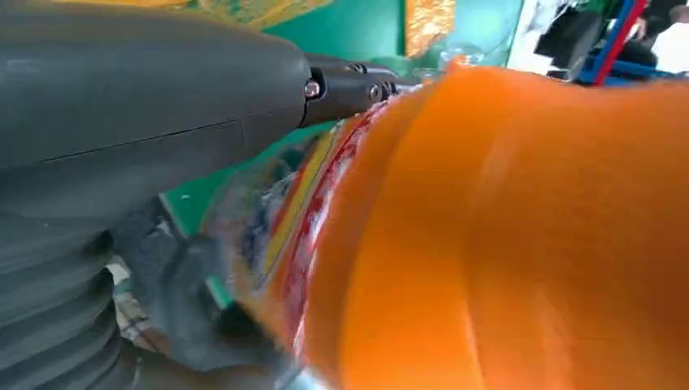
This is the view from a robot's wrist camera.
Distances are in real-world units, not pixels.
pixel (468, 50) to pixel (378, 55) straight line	18.0 centimetres
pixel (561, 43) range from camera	87.2 centimetres
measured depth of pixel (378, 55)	42.6 centimetres
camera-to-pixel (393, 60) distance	45.1 centimetres
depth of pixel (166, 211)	29.0 centimetres
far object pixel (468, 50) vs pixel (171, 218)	Pixel (468, 50)
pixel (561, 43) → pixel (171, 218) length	98.4 centimetres
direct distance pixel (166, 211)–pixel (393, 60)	32.5 centimetres
